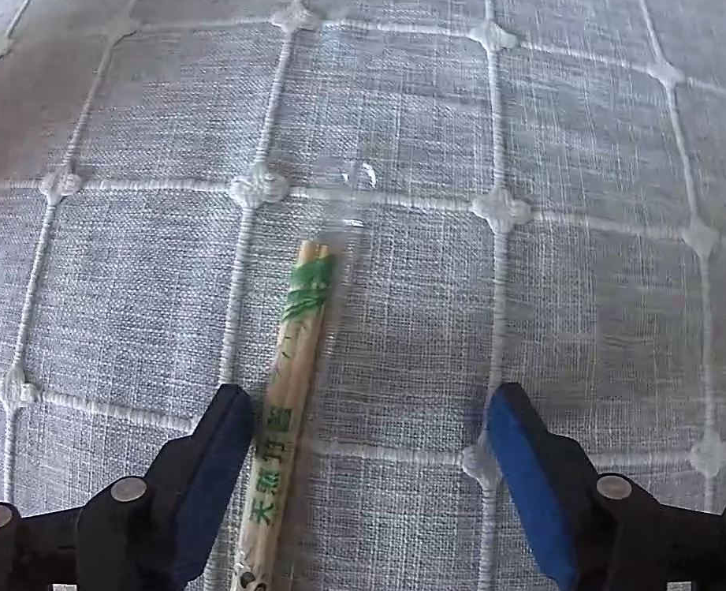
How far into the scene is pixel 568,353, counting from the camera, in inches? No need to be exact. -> 5
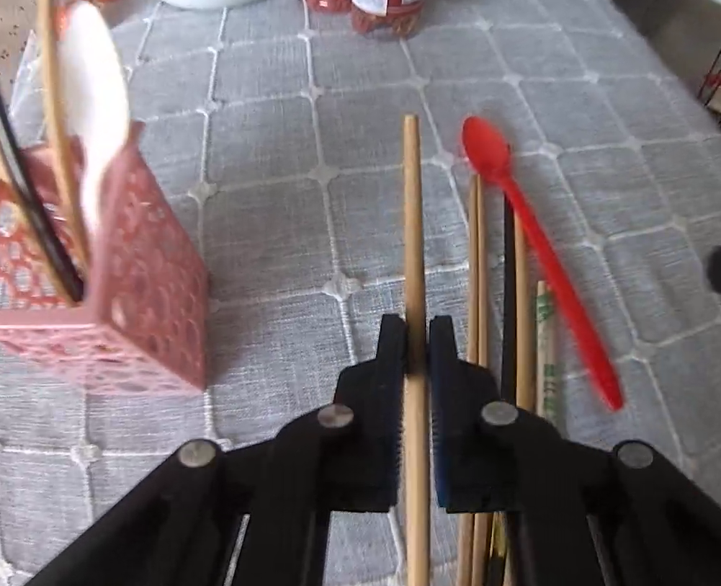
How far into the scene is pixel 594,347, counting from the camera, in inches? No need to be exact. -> 8
